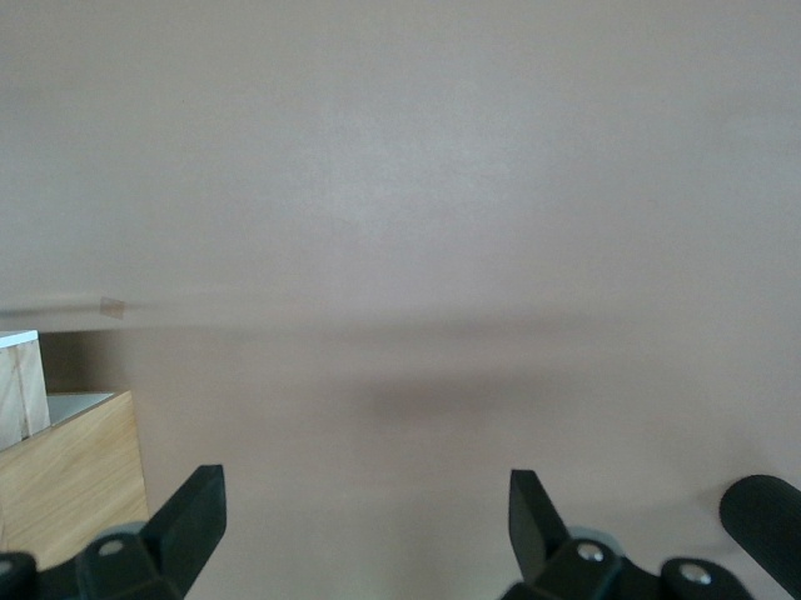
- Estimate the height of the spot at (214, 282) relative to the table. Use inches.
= 0.0
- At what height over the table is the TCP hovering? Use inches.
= 16.5
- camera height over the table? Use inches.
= 22.5
